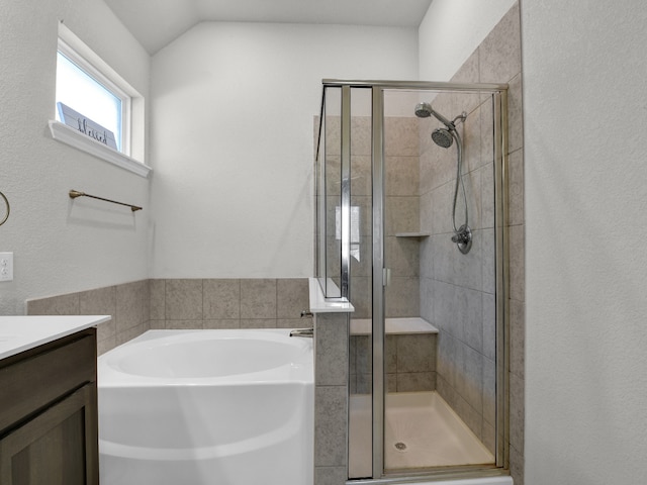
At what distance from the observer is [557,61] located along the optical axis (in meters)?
1.14

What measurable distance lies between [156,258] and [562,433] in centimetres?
254

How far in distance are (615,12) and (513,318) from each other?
3.49 feet

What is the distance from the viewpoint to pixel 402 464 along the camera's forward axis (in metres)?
1.40

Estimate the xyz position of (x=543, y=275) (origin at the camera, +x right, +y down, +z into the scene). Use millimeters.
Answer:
(801, 120, 1211)

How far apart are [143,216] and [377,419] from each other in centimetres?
208

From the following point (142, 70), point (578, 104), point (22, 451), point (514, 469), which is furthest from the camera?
point (142, 70)

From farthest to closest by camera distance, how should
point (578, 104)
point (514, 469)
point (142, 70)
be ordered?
point (142, 70) → point (514, 469) → point (578, 104)

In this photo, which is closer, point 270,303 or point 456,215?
point 456,215

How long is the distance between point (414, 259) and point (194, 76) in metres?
2.20

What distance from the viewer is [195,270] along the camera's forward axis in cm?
251

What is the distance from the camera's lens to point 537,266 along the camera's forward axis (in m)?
1.24

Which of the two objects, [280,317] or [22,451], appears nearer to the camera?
[22,451]

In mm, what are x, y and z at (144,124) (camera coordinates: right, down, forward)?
(-1316, -864, 2438)

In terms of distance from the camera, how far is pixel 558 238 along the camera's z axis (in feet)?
3.72

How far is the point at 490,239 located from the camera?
144 centimetres

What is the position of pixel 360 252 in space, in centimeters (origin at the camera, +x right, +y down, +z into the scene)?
(16, 4, 141)

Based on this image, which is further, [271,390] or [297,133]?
[297,133]

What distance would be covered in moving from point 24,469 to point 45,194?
3.95 feet

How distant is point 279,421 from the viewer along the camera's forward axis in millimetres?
1486

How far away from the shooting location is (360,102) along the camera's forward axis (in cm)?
140

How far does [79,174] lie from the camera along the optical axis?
1741 mm

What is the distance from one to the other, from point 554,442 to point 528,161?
1025 millimetres
